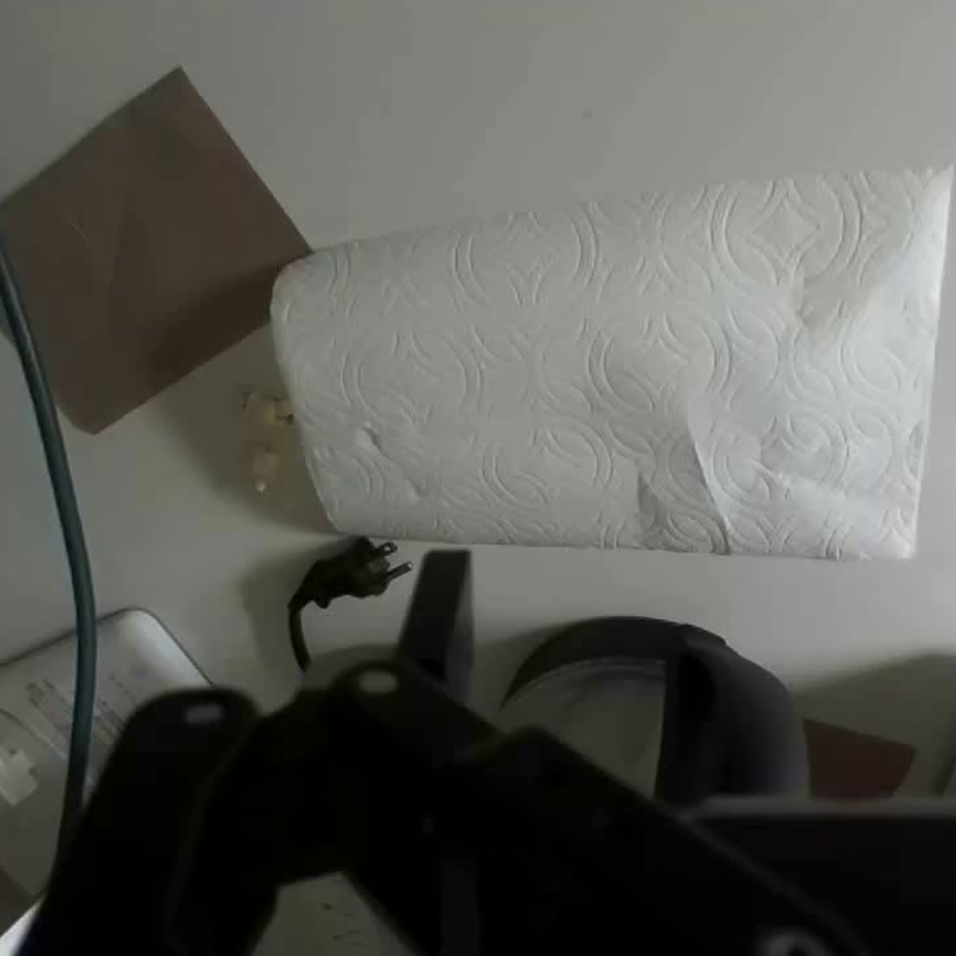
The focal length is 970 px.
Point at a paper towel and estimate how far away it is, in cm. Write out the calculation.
Pixel: (612, 373)
Opposite edges: (280, 363), (931, 363)
Size in the image = 931 − 280 = 651 px
Real size ≈ 28.2 cm
Distance = focal length × real size / size in the image = 970 × 28.2 / 651 = 42.0 cm
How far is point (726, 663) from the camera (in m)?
0.402
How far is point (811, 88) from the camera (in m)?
0.376
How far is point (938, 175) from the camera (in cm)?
38.4
